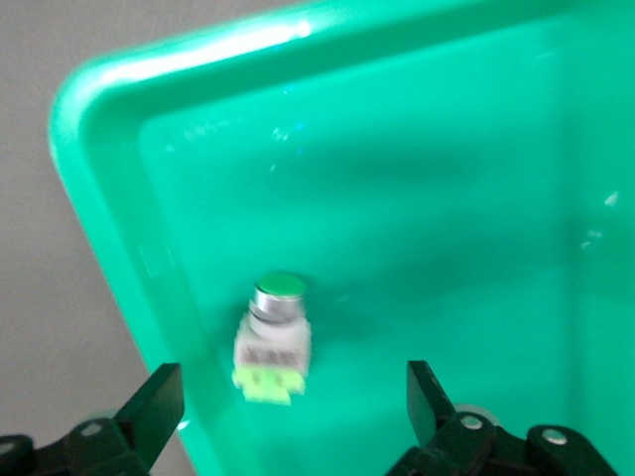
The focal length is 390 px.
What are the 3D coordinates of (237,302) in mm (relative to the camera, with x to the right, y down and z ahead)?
(-47, 34, 217)

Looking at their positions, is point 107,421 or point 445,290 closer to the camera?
point 107,421

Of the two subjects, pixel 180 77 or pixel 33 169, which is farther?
pixel 33 169

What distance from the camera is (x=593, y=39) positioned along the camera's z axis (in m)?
0.170

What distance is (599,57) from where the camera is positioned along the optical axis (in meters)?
0.170

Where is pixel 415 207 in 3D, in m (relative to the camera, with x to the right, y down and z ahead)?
(0.050, -0.018, 0.202)

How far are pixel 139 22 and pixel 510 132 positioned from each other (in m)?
0.183

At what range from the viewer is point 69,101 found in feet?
0.512

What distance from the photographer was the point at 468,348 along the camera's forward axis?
0.231 m

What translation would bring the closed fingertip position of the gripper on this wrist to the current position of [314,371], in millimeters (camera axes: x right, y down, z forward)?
(6, 17, 70)

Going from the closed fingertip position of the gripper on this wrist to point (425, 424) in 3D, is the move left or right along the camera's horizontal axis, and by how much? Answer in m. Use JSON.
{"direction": "right", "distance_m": 0.044}

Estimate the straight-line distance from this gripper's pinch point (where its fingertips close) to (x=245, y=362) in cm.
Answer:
4.2

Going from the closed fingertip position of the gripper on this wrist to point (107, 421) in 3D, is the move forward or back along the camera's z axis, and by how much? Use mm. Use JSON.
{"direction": "back", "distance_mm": 55}

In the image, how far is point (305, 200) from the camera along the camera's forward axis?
0.199 metres

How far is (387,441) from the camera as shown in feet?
0.833

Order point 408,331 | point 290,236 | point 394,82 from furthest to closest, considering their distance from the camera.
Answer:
1. point 408,331
2. point 290,236
3. point 394,82

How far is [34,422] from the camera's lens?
242mm

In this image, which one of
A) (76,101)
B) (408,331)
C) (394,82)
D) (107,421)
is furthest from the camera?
(408,331)

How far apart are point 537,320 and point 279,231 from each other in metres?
0.160

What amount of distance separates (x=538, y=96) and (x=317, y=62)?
0.356 feet

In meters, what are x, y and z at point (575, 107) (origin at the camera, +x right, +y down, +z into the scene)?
(0.125, -0.066, 0.186)

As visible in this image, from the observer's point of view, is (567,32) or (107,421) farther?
(567,32)

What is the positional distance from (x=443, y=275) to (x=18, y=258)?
233 millimetres

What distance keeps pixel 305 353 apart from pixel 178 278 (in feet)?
0.259

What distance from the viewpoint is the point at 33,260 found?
207mm

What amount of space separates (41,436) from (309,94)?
0.269m

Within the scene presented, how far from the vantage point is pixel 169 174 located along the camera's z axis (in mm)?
193
